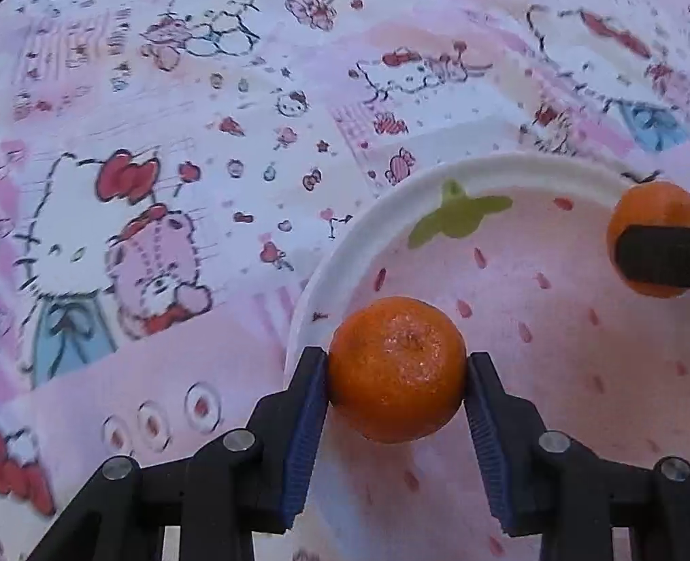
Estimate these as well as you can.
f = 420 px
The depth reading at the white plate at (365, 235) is 16cm.
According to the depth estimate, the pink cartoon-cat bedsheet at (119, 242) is 17cm from the camera.
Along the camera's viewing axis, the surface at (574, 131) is 17cm out.
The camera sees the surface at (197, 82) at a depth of 22cm.
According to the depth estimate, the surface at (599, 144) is 16cm from the camera.
